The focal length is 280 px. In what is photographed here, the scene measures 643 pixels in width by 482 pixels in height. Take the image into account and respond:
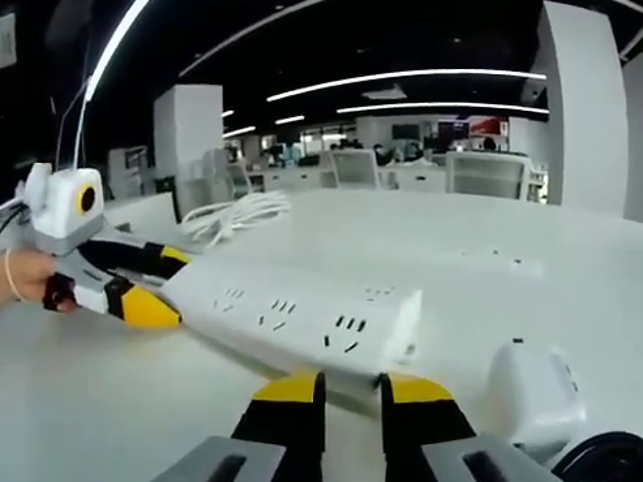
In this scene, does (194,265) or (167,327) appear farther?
(194,265)

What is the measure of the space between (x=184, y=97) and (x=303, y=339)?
4877 millimetres

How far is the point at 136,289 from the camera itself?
188 millimetres

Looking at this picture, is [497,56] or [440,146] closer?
[497,56]

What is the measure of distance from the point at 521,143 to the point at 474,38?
8.422 feet

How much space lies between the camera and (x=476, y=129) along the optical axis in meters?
4.416

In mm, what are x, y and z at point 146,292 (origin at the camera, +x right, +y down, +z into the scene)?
(-146, 40, 193)

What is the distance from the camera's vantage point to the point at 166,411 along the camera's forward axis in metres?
0.121

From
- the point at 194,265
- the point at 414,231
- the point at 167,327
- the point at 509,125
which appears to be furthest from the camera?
the point at 509,125

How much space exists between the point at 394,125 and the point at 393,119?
15.1cm

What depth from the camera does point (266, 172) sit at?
308.3cm

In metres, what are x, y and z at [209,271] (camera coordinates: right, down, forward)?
(-0.100, 0.026, 0.230)

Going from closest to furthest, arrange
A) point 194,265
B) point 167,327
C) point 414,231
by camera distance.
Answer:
point 167,327
point 194,265
point 414,231

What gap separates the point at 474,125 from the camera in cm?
442.1

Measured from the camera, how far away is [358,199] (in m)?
0.724

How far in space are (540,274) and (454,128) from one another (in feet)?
16.583

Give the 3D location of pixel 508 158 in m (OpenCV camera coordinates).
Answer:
(0.923, -0.438, 1.113)

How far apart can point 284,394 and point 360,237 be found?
0.329m

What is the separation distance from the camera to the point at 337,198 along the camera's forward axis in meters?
0.759

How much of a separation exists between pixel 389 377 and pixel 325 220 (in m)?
0.433

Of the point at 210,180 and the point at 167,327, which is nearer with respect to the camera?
the point at 167,327

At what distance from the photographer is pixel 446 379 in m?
0.133

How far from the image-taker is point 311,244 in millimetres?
394
